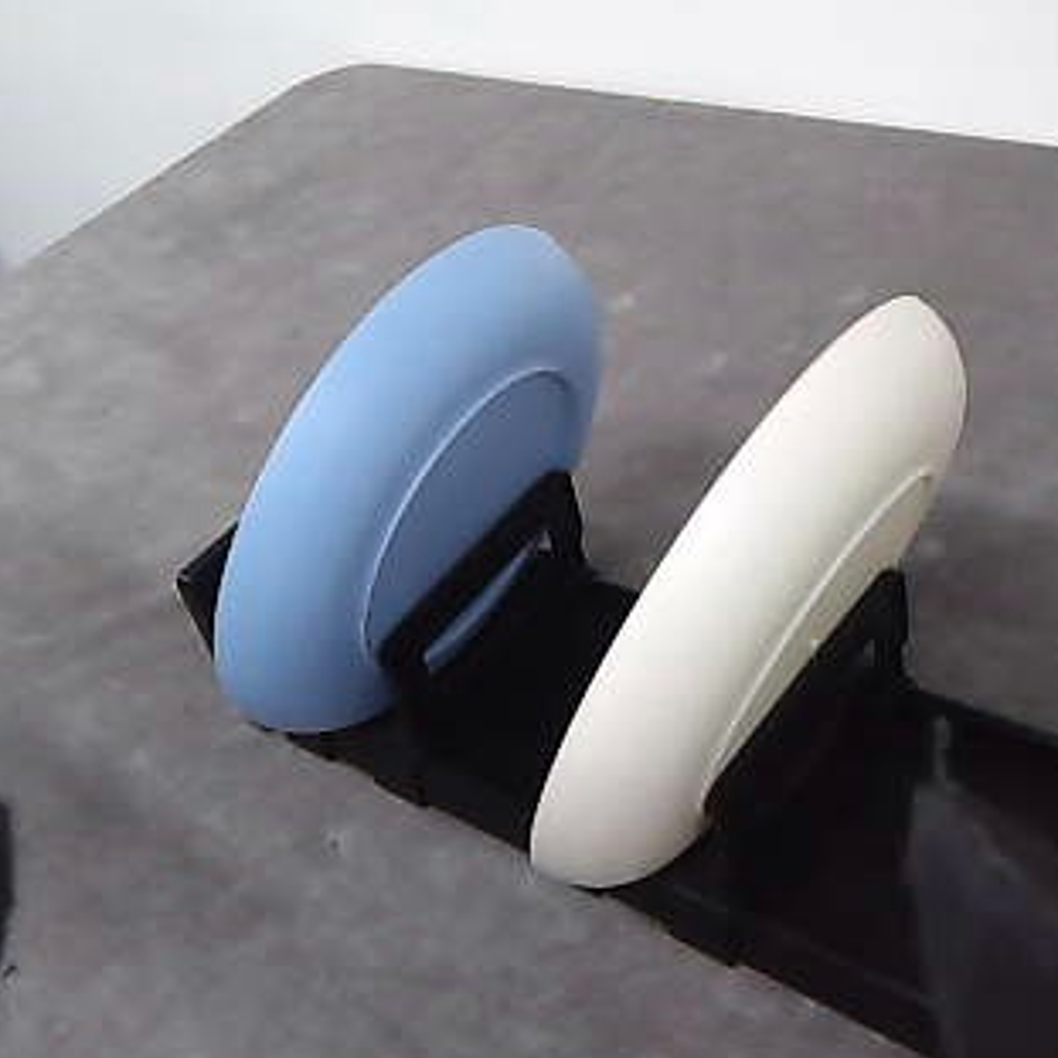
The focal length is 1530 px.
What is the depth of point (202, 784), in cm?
60.1
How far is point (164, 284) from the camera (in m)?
0.94
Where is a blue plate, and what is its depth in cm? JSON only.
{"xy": [454, 392], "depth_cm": 47.9}
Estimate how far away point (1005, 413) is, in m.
0.64
